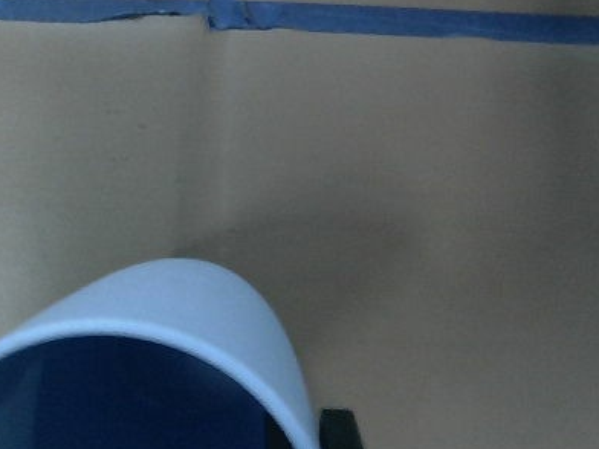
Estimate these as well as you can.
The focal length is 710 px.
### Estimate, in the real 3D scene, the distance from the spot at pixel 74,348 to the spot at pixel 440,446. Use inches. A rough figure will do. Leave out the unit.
5

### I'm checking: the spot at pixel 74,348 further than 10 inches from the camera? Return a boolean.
False

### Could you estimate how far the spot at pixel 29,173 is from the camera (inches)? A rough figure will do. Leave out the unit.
9

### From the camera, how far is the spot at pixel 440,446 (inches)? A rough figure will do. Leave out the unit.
10

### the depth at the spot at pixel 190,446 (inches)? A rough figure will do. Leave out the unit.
9

